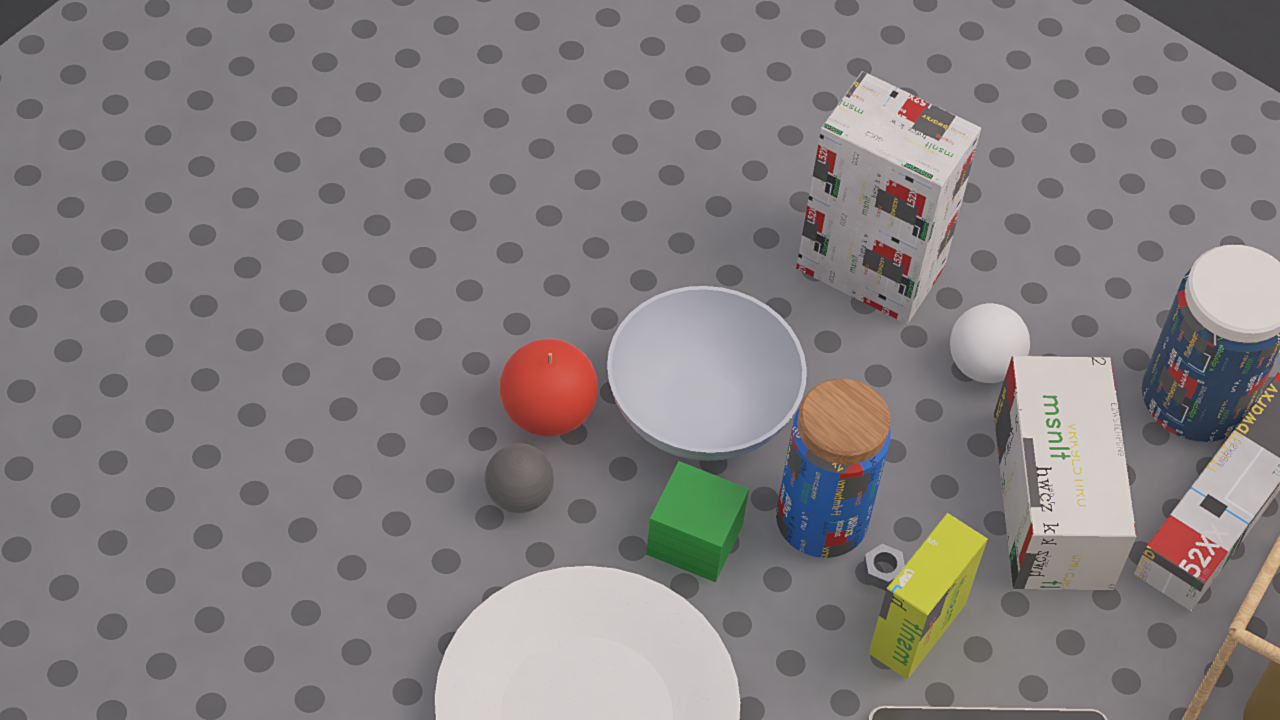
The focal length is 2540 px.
From the lens, the nut at pixel (886, 557) is about 5.7 feet away.
The distance from the box at pixel (885, 196) to the nut at pixel (886, 557) is 0.8 feet.
The segment joining the jar at pixel (833, 467) and pixel (1187, 356) has a length of 0.9 feet.
Pixel (1057, 487) lies at a distance from pixel (562, 382) of about 1.1 feet.
The actual distance between pixel (516, 650) and pixel (680, 361) is close to 0.9 feet.
From where the picture was taken, the box at pixel (885, 196) is about 5.8 feet away.
From where the picture was taken, pixel (516, 650) is about 5.5 feet away.
The jar at pixel (833, 467) sits 5.4 feet from the camera.
